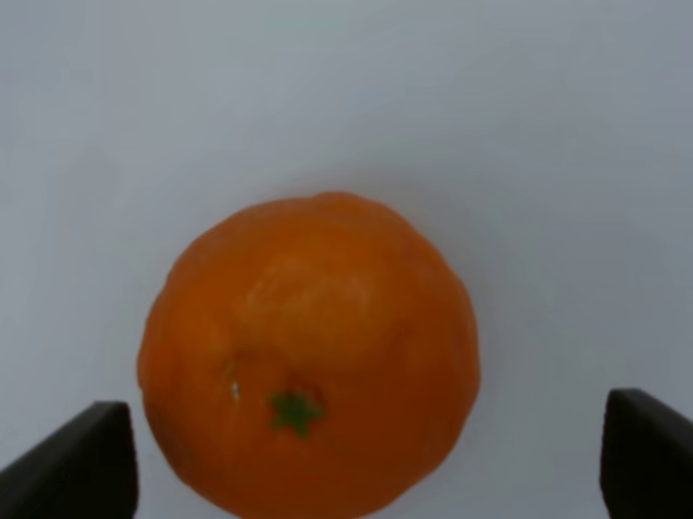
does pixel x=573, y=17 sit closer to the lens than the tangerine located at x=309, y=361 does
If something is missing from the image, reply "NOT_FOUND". nope
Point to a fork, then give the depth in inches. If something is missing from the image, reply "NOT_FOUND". NOT_FOUND
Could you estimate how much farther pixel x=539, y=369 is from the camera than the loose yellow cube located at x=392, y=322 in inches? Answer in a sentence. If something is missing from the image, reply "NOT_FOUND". NOT_FOUND
